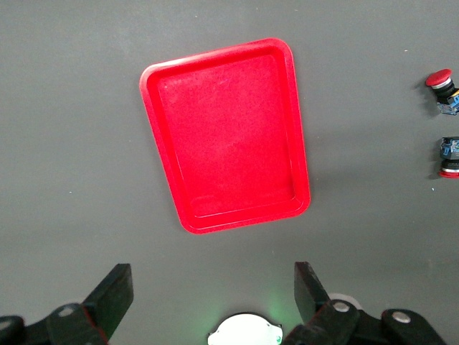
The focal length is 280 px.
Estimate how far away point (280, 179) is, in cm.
56.1
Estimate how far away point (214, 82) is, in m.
0.50
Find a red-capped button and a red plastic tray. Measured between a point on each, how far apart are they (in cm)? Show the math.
Red-capped button: pixel (439, 77), depth ≈ 47.9 cm
Red plastic tray: pixel (222, 107), depth ≈ 51.1 cm
Gap in the image plane ≈ 38.0 cm
Depth gap = 51.1 − 47.9 = 3.2 cm
Straight-line distance = √(gap in the image plane² + depth gap²) = √(38.0² + 3.2²) = 38.1 cm
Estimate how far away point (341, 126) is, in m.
0.53
